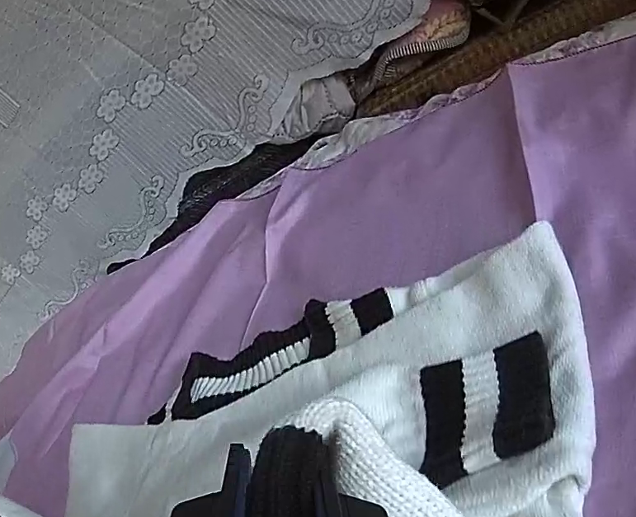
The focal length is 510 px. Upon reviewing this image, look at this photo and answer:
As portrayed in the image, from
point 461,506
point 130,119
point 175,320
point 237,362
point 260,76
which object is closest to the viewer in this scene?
point 461,506

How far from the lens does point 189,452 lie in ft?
0.99

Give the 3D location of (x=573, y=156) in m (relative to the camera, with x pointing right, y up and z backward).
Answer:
(0.160, 0.068, -0.286)

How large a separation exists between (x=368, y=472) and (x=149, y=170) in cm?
66.6

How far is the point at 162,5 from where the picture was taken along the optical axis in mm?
548

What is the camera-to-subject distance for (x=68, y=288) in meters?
0.83

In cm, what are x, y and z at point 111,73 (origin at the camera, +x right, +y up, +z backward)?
(-27.0, 25.8, -61.5)

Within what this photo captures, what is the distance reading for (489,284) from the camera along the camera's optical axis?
0.851ft

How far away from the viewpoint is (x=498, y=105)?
0.36 meters

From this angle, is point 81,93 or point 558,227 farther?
point 81,93

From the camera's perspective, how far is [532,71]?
0.35m

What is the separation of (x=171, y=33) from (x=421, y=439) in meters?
0.56

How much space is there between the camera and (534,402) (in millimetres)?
189

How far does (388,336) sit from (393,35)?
37.2cm

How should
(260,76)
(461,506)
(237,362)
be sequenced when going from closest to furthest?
1. (461,506)
2. (237,362)
3. (260,76)

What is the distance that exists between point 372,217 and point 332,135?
0.27 m

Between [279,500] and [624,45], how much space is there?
1.281 ft

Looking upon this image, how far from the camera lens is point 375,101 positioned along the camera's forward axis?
1.903 ft

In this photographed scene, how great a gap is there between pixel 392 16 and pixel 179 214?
1.383 ft

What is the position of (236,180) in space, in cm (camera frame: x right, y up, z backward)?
(-11.2, 11.1, -69.9)

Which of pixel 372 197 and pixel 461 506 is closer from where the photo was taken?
pixel 461 506

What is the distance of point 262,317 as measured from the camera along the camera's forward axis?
41.5 cm

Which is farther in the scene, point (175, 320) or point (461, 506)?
point (175, 320)
